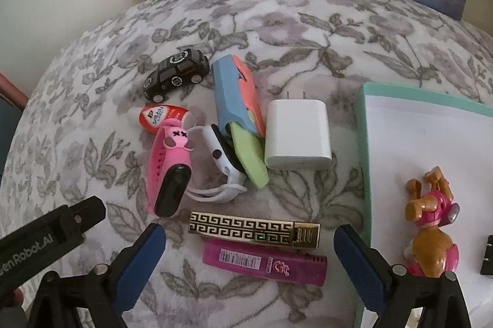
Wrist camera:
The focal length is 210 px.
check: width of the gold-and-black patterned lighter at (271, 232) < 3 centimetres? yes
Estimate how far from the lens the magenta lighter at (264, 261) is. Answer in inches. 4.7 inches
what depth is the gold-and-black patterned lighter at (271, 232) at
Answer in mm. 116 millimetres
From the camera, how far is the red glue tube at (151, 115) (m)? 0.163 metres
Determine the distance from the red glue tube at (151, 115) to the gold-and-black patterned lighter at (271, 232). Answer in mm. 134 millimetres
